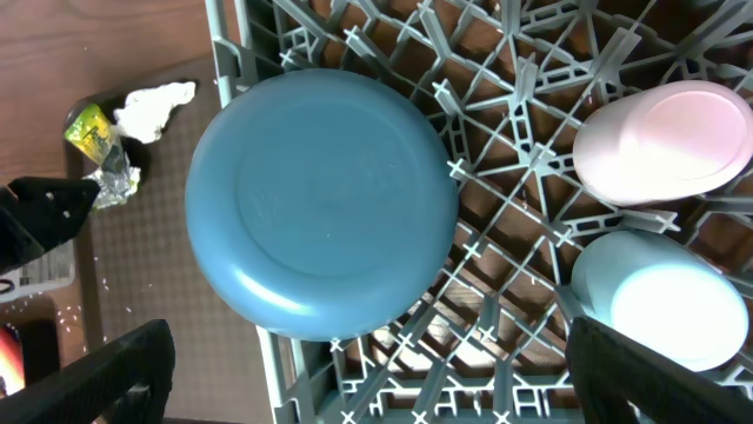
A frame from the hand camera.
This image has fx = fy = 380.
Measure the width of the blue plate from the image. Measure in millimeters.
Answer: about 182 mm
which of the blue plate and the pink cup @ (659, 141) does the camera see from farther away
Answer: the blue plate
need distance the blue cup @ (647, 300) to the blue plate @ (324, 200)
Measure in millimeters.
Answer: about 188 mm
